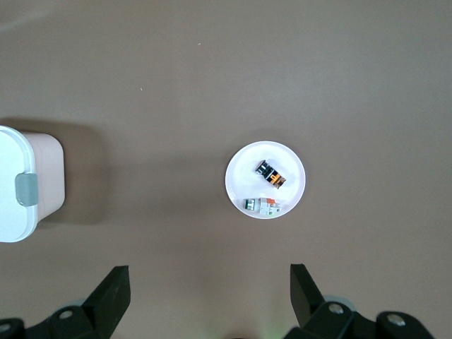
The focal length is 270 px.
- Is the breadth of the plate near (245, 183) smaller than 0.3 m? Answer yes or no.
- Yes
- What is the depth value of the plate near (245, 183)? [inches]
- 25.6 in
